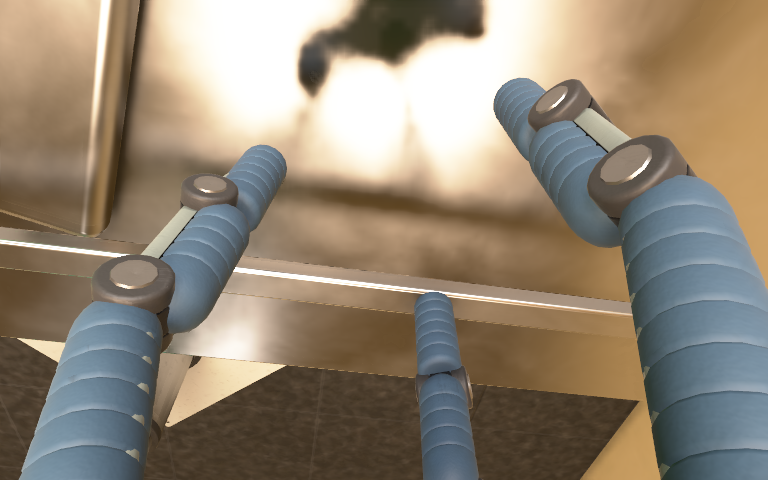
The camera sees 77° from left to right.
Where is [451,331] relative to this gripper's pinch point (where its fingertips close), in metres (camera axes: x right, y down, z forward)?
(0.018, 0.044, 0.012)

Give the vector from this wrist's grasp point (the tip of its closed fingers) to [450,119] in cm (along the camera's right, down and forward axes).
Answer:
(2.2, -4.4, 4.5)

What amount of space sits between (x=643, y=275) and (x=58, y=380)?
8.9cm

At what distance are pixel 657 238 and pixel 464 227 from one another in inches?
7.02

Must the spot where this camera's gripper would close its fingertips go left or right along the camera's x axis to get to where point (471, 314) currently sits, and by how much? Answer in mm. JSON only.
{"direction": "right", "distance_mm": 30}

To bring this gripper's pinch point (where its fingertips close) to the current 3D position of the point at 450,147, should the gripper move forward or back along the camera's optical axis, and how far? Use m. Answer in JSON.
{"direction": "forward", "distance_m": 0.053}

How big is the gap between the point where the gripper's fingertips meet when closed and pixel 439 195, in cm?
7.2

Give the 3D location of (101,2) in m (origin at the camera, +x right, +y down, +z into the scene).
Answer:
(-0.098, -0.082, 0.166)

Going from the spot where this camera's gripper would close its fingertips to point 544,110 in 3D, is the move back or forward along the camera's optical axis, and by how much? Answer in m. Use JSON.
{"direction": "back", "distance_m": 0.052}

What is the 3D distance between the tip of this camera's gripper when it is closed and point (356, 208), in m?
0.075

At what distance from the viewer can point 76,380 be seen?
7.5 centimetres

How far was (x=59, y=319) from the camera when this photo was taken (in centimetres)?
28.4

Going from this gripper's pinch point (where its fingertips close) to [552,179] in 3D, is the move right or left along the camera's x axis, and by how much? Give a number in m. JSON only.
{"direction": "right", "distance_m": 0.028}

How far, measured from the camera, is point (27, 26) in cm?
17.1

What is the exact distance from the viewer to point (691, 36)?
192 mm

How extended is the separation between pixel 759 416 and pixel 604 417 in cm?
213.3

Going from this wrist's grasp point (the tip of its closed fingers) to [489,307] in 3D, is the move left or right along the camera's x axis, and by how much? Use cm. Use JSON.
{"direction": "right", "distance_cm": 3.7}

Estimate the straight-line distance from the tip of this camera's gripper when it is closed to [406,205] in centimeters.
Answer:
7.2

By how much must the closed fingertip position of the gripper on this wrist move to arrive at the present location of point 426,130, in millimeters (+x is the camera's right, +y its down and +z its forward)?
(12, -39, 48)

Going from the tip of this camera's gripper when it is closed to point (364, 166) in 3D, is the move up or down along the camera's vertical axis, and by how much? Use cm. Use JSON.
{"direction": "up", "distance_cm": 2.5}
